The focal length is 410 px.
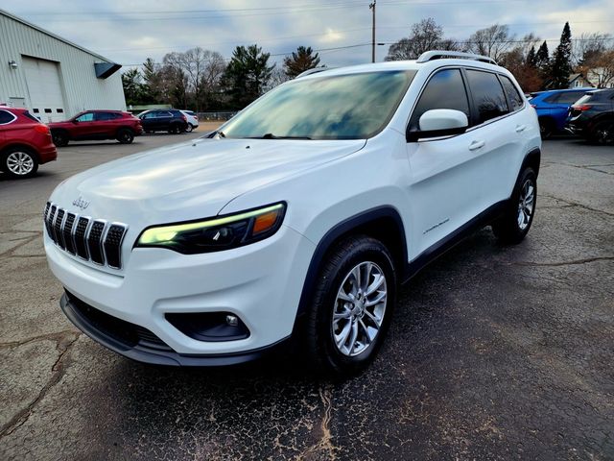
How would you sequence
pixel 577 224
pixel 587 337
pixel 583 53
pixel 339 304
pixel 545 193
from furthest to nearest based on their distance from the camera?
pixel 583 53 → pixel 545 193 → pixel 577 224 → pixel 587 337 → pixel 339 304

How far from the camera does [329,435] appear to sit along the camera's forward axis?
198 cm

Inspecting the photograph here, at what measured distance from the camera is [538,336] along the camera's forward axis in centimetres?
273

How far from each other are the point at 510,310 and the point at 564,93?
1495cm

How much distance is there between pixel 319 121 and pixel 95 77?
111 feet

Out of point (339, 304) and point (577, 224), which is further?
point (577, 224)

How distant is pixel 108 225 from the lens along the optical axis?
6.05 ft

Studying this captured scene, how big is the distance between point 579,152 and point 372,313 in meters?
12.4

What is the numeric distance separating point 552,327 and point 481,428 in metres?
1.25

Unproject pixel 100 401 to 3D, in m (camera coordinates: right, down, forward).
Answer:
(-1.14, 0.94, 2.26)

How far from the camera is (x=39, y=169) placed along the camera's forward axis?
11.9 meters

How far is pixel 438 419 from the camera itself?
2.04m

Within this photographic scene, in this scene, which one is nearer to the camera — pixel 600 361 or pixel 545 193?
pixel 600 361

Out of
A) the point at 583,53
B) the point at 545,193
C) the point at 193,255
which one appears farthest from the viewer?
the point at 583,53

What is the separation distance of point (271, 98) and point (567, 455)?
10.3ft

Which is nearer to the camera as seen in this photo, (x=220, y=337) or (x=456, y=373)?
(x=220, y=337)

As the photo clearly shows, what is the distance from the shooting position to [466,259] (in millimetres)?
4098

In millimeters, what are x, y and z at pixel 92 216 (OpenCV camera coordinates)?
(-1014, -66, 1938)

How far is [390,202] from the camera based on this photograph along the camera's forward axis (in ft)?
7.63

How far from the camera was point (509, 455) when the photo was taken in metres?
1.82

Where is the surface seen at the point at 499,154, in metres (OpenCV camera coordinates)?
(1.71, -0.68, 3.64)

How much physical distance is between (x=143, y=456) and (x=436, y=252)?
7.07 feet

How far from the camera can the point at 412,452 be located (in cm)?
186
